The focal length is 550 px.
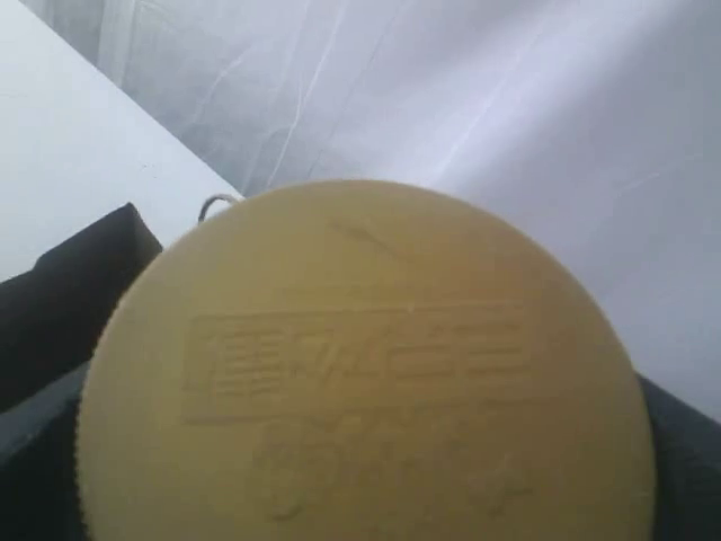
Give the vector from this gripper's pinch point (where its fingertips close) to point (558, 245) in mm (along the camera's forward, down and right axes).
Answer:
(528, -35, 229)

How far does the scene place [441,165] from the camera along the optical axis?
0.69 m

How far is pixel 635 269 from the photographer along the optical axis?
61.4 cm

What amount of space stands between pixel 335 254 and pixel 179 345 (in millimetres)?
24

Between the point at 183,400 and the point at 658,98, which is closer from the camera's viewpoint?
the point at 183,400

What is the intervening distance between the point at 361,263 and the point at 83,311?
282 millimetres

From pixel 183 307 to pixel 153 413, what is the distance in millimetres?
14

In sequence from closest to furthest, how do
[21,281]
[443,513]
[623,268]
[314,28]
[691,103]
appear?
[443,513] < [21,281] < [691,103] < [623,268] < [314,28]

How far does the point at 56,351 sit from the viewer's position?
0.31 meters

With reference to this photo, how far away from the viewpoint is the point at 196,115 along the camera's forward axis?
0.89 metres

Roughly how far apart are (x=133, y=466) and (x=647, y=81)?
0.57m

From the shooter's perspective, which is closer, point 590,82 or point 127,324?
point 127,324

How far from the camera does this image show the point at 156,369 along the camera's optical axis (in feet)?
0.23

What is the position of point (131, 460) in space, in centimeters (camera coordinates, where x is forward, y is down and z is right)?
(6.8, 2.6, -2.8)

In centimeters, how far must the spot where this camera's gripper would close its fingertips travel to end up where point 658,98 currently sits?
52.3

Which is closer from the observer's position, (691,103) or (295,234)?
(295,234)

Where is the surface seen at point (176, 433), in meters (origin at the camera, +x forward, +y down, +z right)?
(0.067, 0.022, -0.022)

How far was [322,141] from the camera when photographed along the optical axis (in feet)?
2.54

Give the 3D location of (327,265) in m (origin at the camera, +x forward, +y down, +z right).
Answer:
(0.076, 0.003, -0.004)

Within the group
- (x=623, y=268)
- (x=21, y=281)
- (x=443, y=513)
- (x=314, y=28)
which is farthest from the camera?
(x=314, y=28)

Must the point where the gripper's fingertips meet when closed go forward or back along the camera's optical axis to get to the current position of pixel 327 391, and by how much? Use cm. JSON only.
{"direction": "back", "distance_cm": 5.3}

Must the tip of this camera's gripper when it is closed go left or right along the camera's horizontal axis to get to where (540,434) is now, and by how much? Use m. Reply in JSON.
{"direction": "right", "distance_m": 0.021}

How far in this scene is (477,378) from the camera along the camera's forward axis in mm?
70

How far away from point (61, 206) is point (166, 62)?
13.78 inches

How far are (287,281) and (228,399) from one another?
0.055ft

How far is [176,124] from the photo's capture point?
0.92 metres

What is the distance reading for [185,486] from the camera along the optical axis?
2.53 inches
